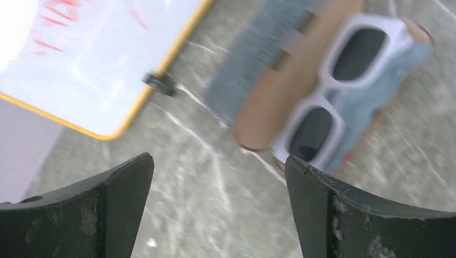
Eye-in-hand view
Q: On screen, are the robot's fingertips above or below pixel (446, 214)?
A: Above.
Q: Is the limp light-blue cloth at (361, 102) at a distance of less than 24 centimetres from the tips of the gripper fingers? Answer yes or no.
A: Yes.
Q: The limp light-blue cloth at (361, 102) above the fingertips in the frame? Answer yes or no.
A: Yes.
